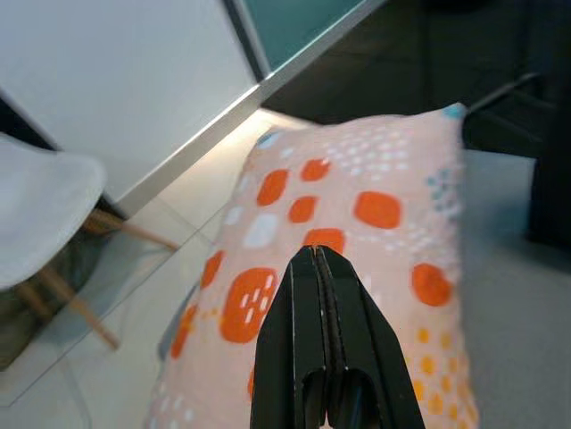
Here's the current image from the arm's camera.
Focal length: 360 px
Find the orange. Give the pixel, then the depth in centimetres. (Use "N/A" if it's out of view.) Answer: N/A
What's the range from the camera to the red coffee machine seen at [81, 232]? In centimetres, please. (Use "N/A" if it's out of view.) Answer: N/A
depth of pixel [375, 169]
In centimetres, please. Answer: 49 cm
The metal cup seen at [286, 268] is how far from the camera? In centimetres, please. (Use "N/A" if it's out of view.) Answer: N/A
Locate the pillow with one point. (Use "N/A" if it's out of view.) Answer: [357, 214]
